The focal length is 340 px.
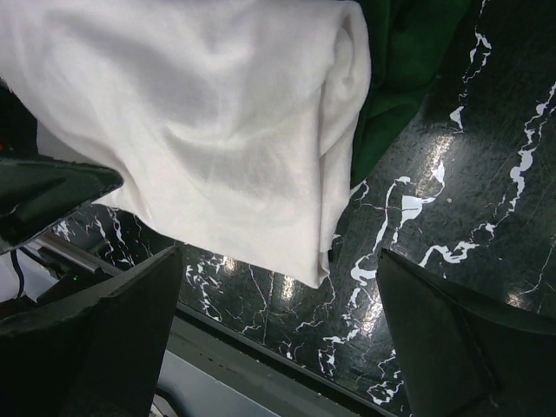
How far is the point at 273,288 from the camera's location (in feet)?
1.09

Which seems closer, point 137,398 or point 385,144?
point 137,398

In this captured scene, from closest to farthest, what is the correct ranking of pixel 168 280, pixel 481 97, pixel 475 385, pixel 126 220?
pixel 475 385 < pixel 168 280 < pixel 481 97 < pixel 126 220

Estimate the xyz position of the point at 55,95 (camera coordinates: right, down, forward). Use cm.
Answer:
(-14.1, -7.2, 20.9)

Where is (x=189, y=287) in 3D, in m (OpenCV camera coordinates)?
(-0.111, 0.091, 0.410)

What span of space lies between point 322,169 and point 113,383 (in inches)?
5.40

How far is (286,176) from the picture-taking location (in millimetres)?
190

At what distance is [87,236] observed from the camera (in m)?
0.46

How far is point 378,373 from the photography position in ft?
1.09

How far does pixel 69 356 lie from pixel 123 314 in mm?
24

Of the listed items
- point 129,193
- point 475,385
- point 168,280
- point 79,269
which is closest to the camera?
point 475,385

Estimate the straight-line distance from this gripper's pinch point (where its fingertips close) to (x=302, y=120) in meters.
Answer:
0.07

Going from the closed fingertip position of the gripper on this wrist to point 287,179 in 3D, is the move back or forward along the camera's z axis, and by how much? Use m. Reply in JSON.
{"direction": "forward", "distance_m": 0.041}

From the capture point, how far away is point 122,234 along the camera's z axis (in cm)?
41.1

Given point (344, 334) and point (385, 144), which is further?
point (344, 334)

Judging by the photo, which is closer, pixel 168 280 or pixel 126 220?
pixel 168 280

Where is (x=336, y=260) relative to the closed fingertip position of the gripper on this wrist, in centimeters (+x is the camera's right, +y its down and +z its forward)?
(4.6, 1.9, 12.2)

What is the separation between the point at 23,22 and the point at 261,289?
0.888 feet

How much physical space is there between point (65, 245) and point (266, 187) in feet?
1.51

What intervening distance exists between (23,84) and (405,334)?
257 millimetres

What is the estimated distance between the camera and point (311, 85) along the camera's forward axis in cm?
15.5

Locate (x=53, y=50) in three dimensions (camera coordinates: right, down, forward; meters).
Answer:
(-0.129, -0.091, 0.190)

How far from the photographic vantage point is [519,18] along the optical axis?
0.14m

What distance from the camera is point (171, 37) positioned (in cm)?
16.8

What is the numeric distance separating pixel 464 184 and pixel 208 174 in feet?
0.48

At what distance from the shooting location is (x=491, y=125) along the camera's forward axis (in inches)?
6.68

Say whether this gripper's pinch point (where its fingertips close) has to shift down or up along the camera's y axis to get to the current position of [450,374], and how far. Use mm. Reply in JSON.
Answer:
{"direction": "down", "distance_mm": 22}
